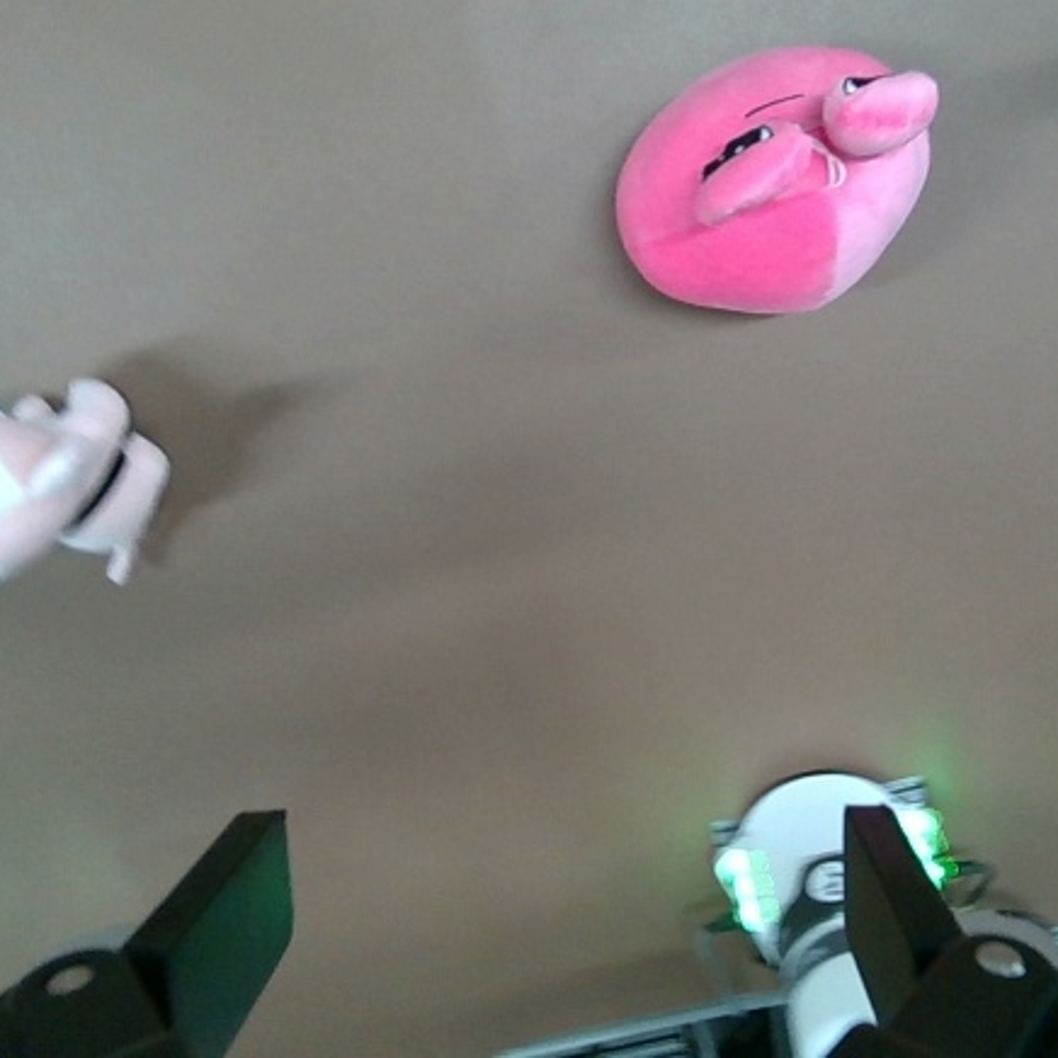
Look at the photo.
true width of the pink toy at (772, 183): 16.9 cm
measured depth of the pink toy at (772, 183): 45.0 cm
